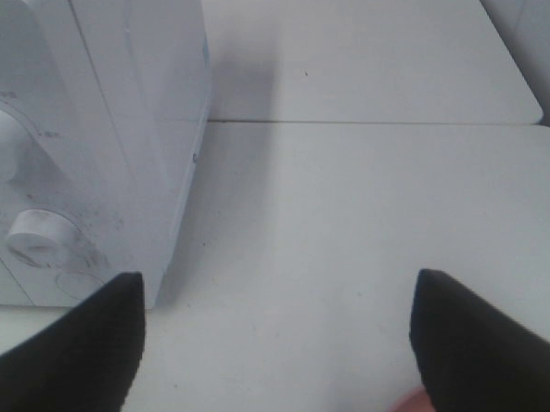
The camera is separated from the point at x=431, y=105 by 56.0 cm.
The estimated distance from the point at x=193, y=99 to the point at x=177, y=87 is 6.2 cm.
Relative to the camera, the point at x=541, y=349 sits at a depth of 8.2 cm.
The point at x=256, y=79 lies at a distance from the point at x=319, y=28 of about 16.8 cm.
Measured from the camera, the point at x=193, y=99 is 47.3 cm away.
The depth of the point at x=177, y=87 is 41.1 cm.
